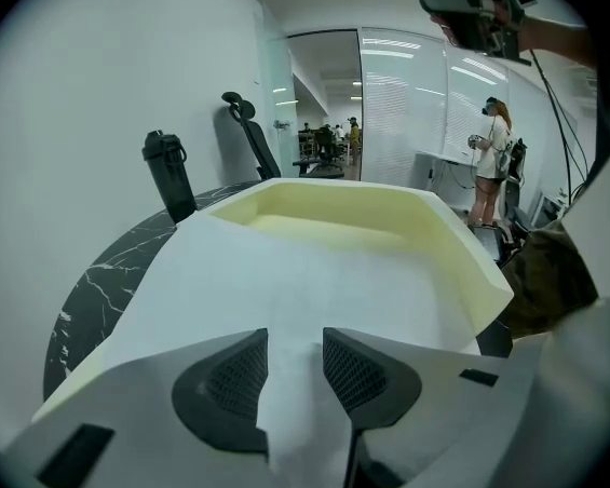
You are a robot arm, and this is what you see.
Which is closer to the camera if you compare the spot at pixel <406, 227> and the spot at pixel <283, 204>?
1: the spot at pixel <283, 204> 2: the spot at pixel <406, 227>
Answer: 2
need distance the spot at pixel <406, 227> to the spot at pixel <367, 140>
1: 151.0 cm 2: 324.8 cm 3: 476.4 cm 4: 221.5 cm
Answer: 4
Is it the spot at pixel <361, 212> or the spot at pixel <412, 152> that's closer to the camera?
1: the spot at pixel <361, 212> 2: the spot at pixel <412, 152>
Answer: 1
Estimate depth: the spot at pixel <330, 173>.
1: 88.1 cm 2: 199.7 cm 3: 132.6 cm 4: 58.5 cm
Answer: 1
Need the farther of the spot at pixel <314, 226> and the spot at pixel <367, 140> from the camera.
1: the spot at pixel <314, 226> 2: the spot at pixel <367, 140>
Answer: 2
